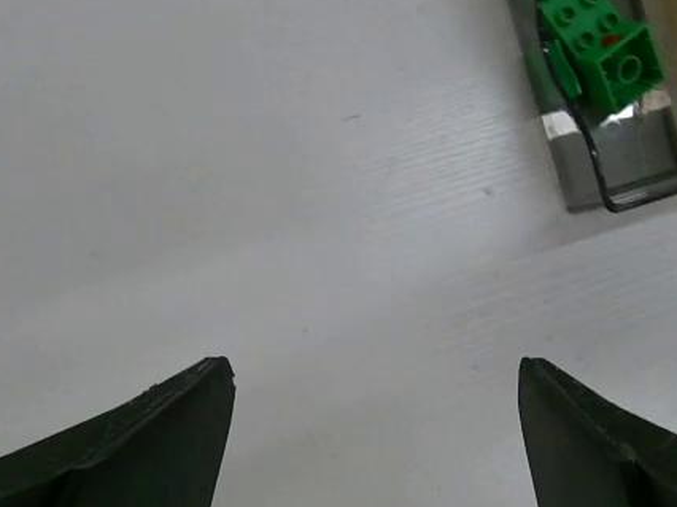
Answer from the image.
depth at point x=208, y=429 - 5.2 inches
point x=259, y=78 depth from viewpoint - 13.2 inches
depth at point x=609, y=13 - 12.3 inches
